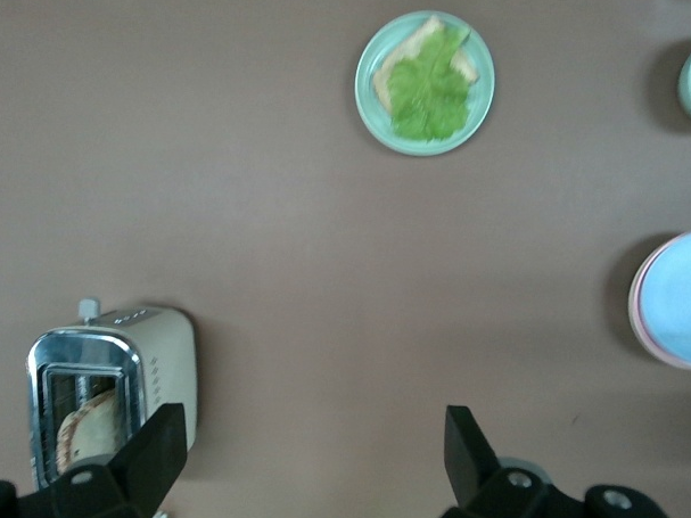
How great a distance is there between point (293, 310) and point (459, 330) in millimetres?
260

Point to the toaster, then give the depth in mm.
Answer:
(163, 364), 595 mm

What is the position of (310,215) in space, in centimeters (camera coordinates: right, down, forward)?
(-5.5, -6.7, 68.2)

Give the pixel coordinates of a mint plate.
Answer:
(368, 90)

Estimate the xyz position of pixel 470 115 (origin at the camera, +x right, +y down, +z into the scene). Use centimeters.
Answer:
(18.1, -20.8, 64.2)

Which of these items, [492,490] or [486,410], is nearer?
[492,490]

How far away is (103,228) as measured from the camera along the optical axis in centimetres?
70.5

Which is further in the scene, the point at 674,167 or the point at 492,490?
the point at 674,167

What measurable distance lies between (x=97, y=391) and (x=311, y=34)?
58.1cm

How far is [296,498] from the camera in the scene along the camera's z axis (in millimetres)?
719

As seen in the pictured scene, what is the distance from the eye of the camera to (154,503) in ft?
0.420

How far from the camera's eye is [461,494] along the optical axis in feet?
0.416

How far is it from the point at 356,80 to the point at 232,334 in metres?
0.434

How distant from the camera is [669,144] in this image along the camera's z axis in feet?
2.104

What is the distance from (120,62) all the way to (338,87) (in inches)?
13.57

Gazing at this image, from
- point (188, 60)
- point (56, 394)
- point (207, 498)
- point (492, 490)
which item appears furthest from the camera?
point (207, 498)

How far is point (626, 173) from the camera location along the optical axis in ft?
2.126

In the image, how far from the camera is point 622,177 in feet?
2.129

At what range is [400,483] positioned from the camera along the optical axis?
70.5 cm
